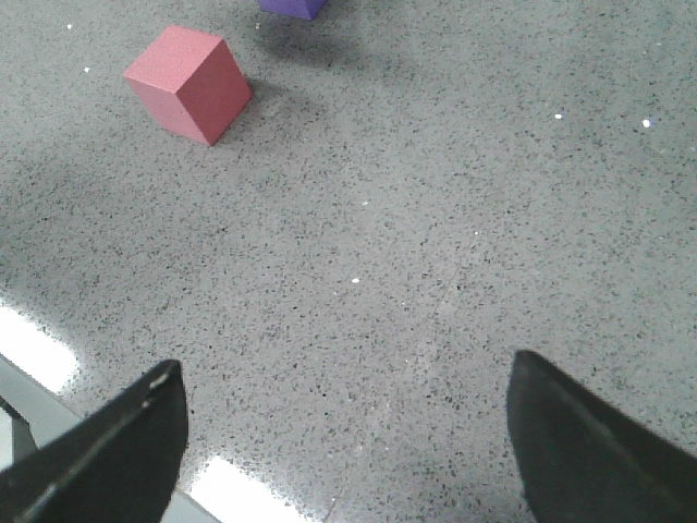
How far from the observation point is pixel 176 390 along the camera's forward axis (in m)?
0.108

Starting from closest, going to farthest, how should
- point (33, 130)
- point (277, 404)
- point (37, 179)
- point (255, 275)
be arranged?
point (277, 404), point (255, 275), point (37, 179), point (33, 130)

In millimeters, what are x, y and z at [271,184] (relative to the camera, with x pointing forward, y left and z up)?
(397, 54, 48)

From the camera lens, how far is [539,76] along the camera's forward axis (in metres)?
0.388

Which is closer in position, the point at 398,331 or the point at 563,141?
the point at 398,331

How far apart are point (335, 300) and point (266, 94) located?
204mm

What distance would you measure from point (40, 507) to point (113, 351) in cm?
31.7

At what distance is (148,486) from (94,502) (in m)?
0.020

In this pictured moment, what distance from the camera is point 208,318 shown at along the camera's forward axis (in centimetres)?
35.2

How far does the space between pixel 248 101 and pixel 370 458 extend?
11.78 inches

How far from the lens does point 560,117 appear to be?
367 mm

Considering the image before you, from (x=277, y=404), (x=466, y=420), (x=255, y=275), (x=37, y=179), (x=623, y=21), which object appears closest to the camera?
(x=466, y=420)

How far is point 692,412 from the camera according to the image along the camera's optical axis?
0.857 ft

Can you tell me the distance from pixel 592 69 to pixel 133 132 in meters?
0.367

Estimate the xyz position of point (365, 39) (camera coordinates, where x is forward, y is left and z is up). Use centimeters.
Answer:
(45.3, -1.7, 17.6)

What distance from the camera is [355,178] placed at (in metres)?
0.382

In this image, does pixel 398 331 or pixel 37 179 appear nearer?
pixel 398 331

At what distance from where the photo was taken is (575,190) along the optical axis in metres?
0.336

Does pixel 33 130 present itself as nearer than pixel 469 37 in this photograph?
No

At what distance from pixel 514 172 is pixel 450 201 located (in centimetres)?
4.6

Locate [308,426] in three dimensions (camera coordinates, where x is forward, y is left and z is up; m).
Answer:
(0.301, 0.020, -0.099)

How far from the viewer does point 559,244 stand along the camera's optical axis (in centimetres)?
32.0

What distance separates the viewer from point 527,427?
0.106 m
